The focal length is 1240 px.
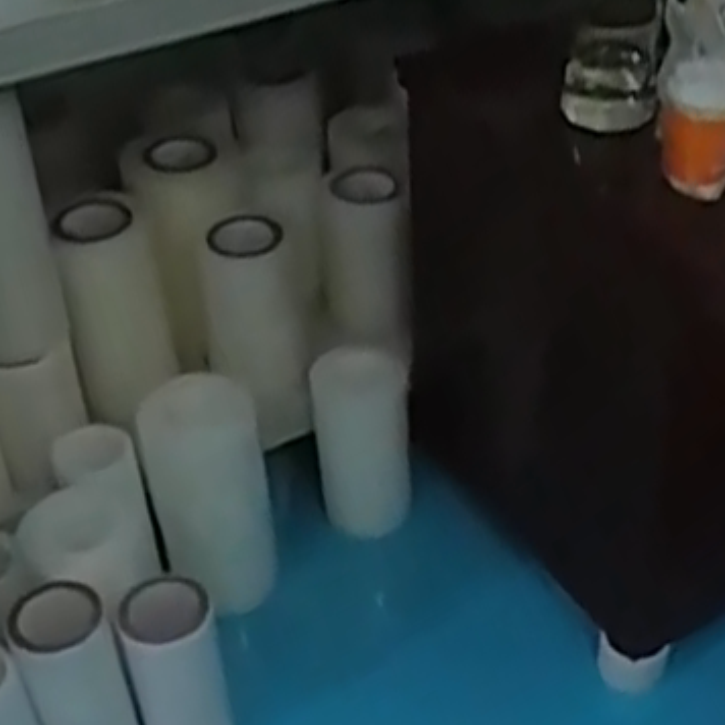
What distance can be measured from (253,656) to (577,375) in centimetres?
62.2

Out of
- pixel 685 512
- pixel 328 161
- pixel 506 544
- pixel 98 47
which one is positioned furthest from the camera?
pixel 328 161

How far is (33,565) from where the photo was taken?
153.0cm

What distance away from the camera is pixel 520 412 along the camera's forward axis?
174.3 cm

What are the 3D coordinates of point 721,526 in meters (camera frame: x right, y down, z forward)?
(0.456, 0.208, 1.548)

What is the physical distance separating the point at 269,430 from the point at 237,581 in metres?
0.366

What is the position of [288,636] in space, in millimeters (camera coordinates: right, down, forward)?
(-111, 407, 1821)

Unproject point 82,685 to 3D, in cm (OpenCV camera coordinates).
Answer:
(-32.1, 37.0, 140.6)

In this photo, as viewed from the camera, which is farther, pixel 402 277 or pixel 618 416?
pixel 402 277

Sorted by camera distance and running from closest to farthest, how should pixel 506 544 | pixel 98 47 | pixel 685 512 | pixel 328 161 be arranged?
pixel 98 47 < pixel 685 512 < pixel 506 544 < pixel 328 161

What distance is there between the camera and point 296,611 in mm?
1847

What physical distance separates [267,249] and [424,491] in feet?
1.406

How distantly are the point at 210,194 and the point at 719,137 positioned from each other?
0.766 m

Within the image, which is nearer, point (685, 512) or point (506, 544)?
point (685, 512)

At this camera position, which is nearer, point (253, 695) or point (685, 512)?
point (685, 512)

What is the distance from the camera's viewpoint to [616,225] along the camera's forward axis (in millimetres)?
1557

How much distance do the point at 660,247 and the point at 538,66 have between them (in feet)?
0.872

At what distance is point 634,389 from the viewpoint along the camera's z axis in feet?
5.338

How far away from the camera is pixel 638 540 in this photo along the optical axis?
1.630 m

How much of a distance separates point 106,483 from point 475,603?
1.827 feet

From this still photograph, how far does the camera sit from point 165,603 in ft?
4.654

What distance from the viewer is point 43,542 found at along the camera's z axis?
60.13 inches

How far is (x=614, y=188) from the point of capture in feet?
5.017
